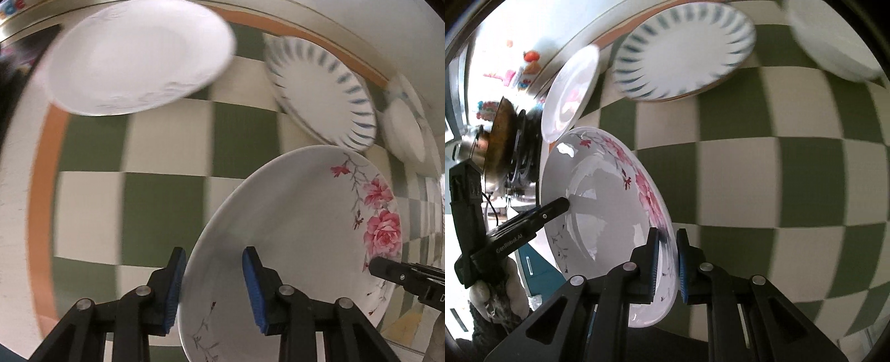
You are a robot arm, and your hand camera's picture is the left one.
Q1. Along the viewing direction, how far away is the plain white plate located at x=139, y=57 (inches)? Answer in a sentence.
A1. The plain white plate located at x=139, y=57 sits 8.3 in from the camera.

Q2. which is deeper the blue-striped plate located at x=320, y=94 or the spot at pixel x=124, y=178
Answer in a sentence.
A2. Of the pair the blue-striped plate located at x=320, y=94 and the spot at pixel x=124, y=178, the one farther out is the blue-striped plate located at x=320, y=94.

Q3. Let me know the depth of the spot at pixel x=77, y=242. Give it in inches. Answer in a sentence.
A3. The range from the camera to the spot at pixel x=77, y=242 is 5.9 in.

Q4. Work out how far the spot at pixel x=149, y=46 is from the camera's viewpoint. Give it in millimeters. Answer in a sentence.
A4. The distance from the camera to the spot at pixel x=149, y=46 is 218 mm.

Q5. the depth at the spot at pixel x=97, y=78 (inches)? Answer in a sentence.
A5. The spot at pixel x=97, y=78 lies at roughly 7.6 in from the camera.

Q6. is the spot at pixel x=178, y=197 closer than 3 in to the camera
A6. No

